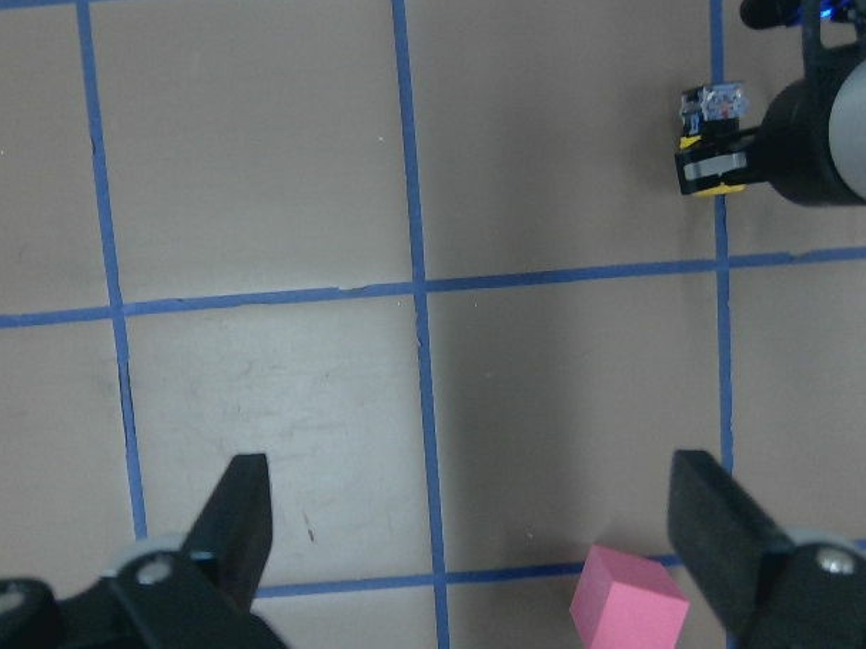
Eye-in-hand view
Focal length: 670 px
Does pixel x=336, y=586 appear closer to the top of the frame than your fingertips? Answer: No.
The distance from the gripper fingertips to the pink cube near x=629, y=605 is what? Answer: 39.5cm.
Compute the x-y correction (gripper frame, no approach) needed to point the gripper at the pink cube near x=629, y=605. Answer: Right: 13.4cm, then down: 24.2cm.
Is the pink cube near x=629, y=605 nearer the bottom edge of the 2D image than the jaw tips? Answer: Yes.
